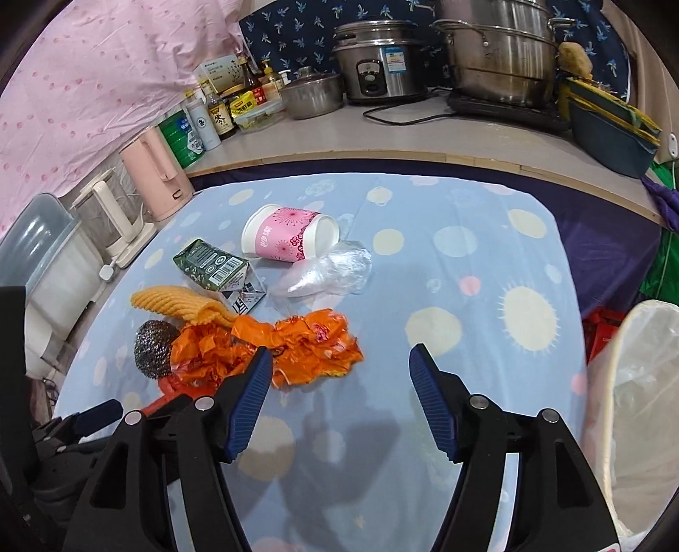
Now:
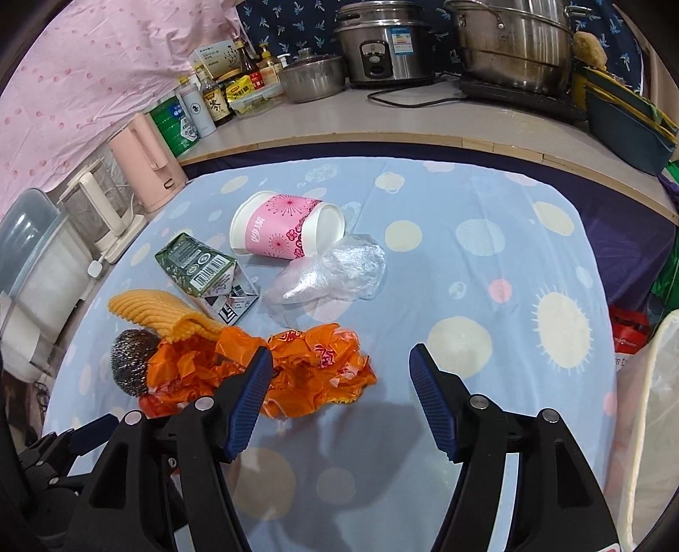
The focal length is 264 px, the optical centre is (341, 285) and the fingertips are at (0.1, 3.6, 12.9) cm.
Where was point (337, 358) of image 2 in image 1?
[330, 334]
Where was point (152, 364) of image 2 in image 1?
[176, 344]
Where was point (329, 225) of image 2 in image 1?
[325, 233]
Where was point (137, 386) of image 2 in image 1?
[158, 368]
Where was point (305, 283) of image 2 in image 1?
[305, 279]
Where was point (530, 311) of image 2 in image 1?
[497, 302]
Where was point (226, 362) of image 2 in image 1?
[239, 344]
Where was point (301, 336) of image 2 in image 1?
[302, 319]
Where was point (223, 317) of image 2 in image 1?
[236, 309]
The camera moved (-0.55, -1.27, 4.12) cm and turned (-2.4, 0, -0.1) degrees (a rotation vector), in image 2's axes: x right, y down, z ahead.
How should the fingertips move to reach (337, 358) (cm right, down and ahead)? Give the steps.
Same point in image 1: (330, 334)
Lens distortion: small
With the camera's turn undone = (330, 334) rotated by (2.4, 0, 0.1) degrees = (330, 323)
Disparity in y = 323 - 358 = -35 px
Pixels from centre = 323 - 285 = 38 px
Depth = (focal length * move down - pixels from centre * move ahead) / disparity = (264 * (-1.27) - 38 * 4.12) / (-35) = (-335.28 - 156.56) / (-35) = -491.84 / (-35) = 14.1 cm
Right of the camera = (x - centre x) * depth / focal length = (337 - 341) * 14.1 / 264 = -0.2 cm
Down from the camera = (y - centre y) * depth / focal length = (358 - 285) * 14.1 / 264 = 3.9 cm
From the fingertips = (right, down, depth) - fingertips = (-0.2, 3.9, 14.1) - (0.1, 3.6, 12.9) = (-0.3, 0.3, 1.2) cm
Is that point where the fingertips would close? maybe
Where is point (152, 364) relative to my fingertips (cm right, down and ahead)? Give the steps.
Same point in image 1: (176, 344)
Lens distortion: too large to triangulate
Estimated depth ~ 13.4 cm
Right of the camera ~ -12.3 cm
Down from the camera ~ 5.2 cm
From the fingertips = (right, down, depth) - fingertips = (-12.3, 5.2, 13.4) - (0.1, 3.6, 12.9) = (-12.4, 1.6, 0.5) cm
Is that point where the fingertips would close? no
